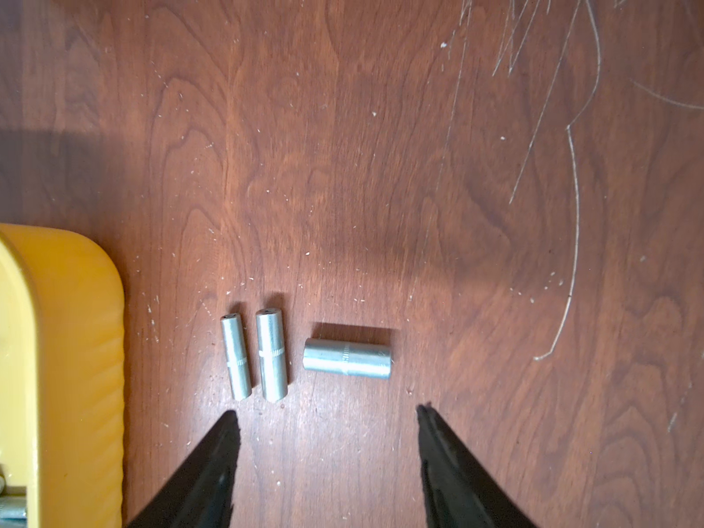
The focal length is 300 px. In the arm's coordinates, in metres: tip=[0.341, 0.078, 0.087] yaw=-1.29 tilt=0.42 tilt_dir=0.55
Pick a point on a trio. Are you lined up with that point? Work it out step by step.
Trio: at (270, 353)
Spot straight below the gripper: (351, 354)
Offset right in the image ≈ -0.045 m
Offset up in the image ≈ -0.002 m
Image right, in the arm's axes = (cos(yaw), sin(yaw)) = (cos(-1.29), sin(-1.29)) = (0.277, -0.961)
Image up, in the arm's axes = (-sin(yaw), cos(yaw)) = (0.961, 0.277)
Move = offset right × image right + offset up × image up = -0.045 × (0.277, -0.961) + (-0.002) × (0.961, 0.277) = (-0.014, 0.043) m
New position = tip + move = (0.341, 0.078) + (-0.014, 0.043) = (0.327, 0.121) m
Length of the move = √((-0.014)² + 0.043²) = 0.045 m
Lined up (within 0.02 m)? 0.045 ≥ 0.02, so no
